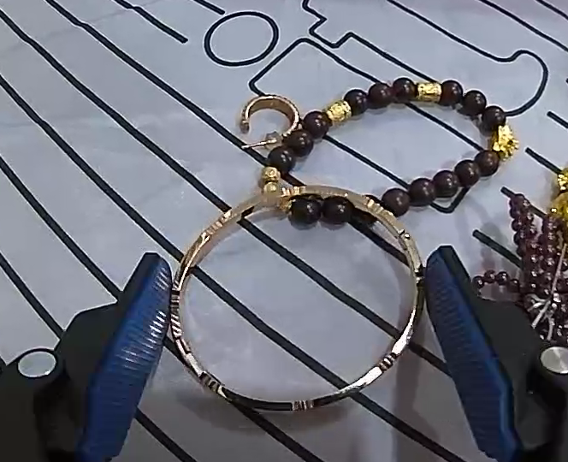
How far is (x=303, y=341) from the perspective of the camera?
0.127m

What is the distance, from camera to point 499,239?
0.138m

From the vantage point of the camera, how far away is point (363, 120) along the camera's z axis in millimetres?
157

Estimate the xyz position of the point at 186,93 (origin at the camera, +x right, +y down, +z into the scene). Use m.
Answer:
(-0.031, -0.043, 0.160)

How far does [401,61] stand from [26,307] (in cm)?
13.9

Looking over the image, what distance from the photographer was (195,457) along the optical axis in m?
0.114

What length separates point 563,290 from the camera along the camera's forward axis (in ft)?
0.424

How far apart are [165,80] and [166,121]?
1.7cm

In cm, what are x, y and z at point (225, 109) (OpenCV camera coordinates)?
(-1.8, -3.7, 15.8)

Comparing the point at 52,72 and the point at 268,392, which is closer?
the point at 268,392

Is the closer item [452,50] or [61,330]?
[61,330]

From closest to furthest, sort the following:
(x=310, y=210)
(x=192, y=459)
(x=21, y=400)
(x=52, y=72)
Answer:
(x=21, y=400) → (x=192, y=459) → (x=310, y=210) → (x=52, y=72)

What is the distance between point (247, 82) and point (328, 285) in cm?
7.1

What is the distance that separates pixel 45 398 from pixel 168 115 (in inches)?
4.13

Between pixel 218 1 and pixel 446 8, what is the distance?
0.285ft

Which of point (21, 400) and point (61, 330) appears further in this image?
point (61, 330)

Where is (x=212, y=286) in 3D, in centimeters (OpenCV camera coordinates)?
(-1.8, 1.4, 13.3)

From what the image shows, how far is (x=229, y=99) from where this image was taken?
6.28 inches

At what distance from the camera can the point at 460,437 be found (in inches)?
4.54

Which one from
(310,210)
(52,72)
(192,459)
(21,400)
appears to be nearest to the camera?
(21,400)

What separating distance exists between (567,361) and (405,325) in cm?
5.6

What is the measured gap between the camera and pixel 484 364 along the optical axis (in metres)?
0.081

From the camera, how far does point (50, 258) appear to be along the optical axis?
5.30 inches
